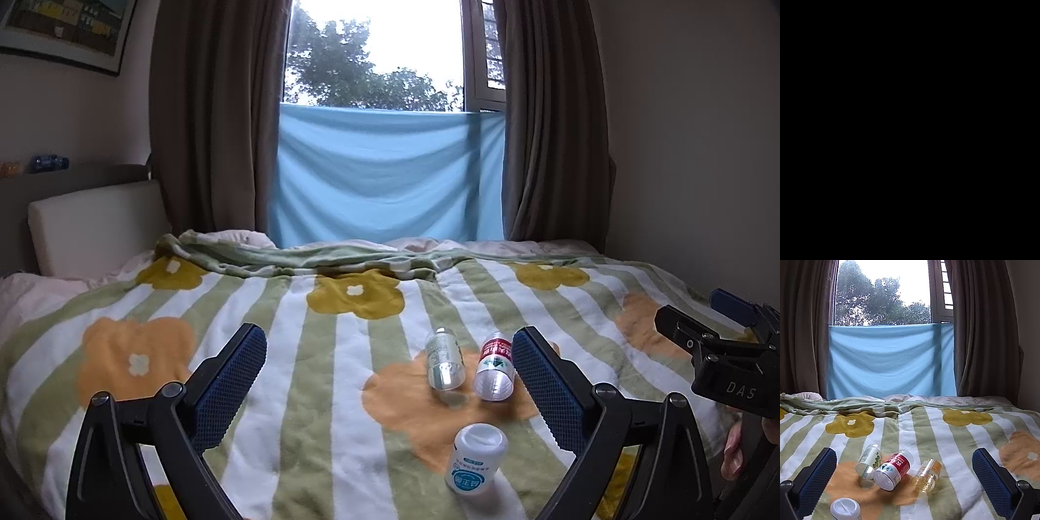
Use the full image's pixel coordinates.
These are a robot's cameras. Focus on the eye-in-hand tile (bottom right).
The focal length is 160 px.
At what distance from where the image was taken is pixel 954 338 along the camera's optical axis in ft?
4.37

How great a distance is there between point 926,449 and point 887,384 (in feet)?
2.87

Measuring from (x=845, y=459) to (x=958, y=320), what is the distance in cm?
127.6

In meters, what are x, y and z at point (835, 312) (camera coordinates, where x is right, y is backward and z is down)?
(-0.680, -1.291, -0.748)

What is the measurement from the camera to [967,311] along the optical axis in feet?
3.90

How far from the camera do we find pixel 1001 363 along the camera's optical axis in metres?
1.32

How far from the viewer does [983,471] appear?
9.4 centimetres

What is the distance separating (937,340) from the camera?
1.38 metres

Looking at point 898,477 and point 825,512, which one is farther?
point 898,477

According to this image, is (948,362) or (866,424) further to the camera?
(948,362)

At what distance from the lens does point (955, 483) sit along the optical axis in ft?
1.19

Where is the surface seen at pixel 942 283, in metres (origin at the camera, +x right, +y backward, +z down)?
(0.312, -1.263, -1.004)

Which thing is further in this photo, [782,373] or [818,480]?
[782,373]

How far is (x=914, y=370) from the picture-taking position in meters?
1.37

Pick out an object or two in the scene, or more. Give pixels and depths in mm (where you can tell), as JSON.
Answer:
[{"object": "window", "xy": [884, 276]}, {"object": "red-and-white labelled cup", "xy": [894, 470], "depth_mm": 356}, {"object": "orange label", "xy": [927, 472], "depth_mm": 359}, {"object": "light blue cloth", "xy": [889, 360], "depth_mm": 1313}, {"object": "green label", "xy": [869, 461], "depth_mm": 397}, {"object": "bed", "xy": [955, 434], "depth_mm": 593}]

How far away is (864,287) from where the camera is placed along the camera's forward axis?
1.28 metres

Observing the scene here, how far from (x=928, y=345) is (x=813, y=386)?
1.02 metres

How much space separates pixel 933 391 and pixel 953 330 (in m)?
0.58
